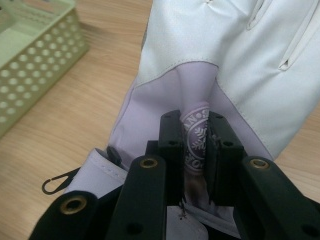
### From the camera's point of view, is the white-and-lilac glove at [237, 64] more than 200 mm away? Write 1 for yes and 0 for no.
0

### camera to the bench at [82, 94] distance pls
Approximately 340 mm.

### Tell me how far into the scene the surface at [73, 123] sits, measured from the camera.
Approximately 315 mm.

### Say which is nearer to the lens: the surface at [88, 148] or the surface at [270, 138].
The surface at [270, 138].

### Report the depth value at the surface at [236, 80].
Approximately 97 mm.

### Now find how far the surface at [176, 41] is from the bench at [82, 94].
Approximately 278 mm.

